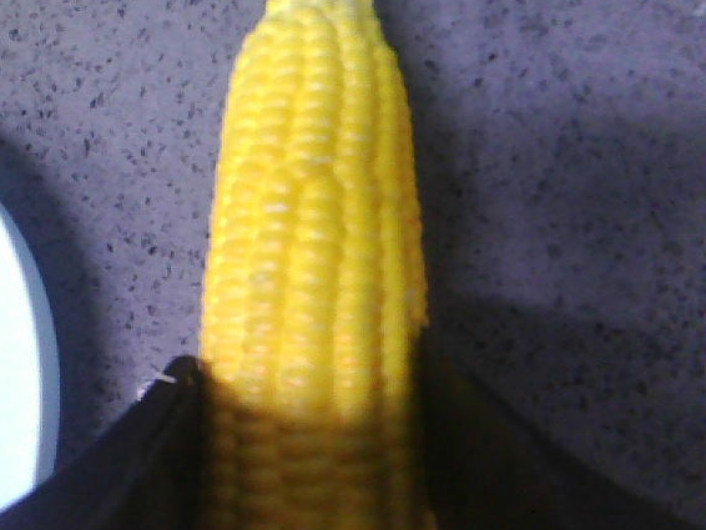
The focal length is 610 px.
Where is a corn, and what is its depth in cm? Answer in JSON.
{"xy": [313, 317], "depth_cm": 10.1}
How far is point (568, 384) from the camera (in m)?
0.138
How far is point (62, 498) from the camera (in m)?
0.069
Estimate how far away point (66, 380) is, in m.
0.167
